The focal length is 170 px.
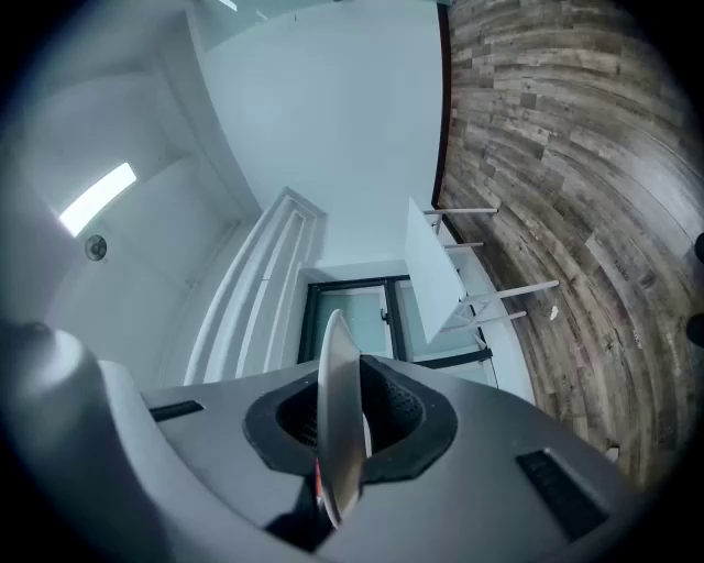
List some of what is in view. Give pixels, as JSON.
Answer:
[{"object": "plate", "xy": [338, 407]}]

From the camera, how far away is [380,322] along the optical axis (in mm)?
1557

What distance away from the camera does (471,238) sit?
1.464m

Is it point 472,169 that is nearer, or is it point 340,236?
point 472,169

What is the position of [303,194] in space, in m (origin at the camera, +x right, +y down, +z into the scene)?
(-0.647, -1.080, 1.973)

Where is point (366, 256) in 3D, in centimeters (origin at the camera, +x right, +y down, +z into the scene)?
(13.2, -20.1, 159.5)

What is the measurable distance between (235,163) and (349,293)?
214.1 centimetres

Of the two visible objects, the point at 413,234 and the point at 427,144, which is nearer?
the point at 413,234

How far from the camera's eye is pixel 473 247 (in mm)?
1444

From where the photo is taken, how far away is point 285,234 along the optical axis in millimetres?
1886

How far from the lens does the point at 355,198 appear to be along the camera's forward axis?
2012 millimetres

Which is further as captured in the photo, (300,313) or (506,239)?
(300,313)

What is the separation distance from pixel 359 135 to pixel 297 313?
1904mm

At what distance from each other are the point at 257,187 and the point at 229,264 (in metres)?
1.067

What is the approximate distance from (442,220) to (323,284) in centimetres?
165.5

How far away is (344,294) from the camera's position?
1805 millimetres

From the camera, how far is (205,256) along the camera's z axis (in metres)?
1.887

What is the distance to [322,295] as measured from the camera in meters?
1.834
